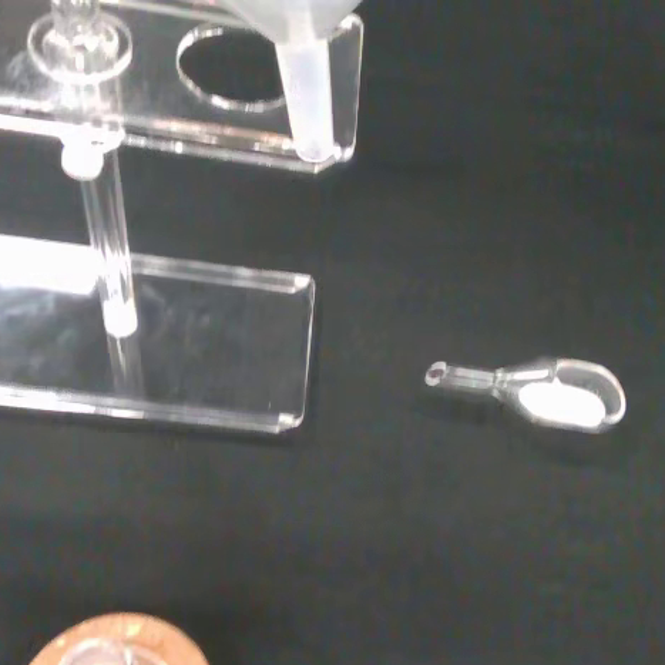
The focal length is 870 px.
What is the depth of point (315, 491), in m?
0.427
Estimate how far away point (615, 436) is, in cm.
47.0
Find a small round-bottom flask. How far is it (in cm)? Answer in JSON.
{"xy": [110, 648], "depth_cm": 30.6}
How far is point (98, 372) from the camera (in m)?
0.444
